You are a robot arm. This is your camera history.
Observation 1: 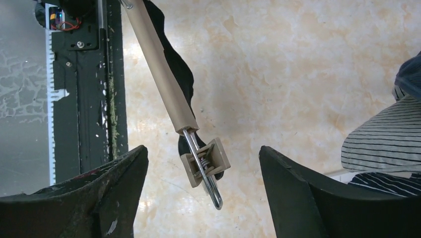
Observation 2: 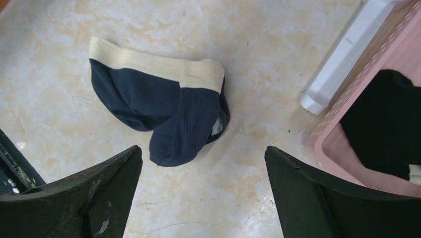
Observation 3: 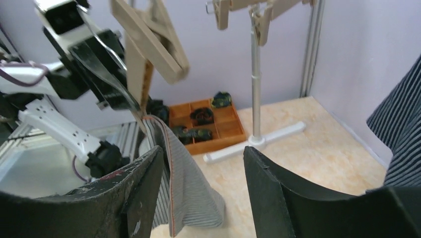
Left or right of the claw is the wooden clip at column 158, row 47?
Left.
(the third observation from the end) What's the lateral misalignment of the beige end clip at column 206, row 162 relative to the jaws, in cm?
Right 0.1 centimeters.
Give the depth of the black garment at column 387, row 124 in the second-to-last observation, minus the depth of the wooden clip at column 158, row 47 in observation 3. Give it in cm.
8.0 centimeters.
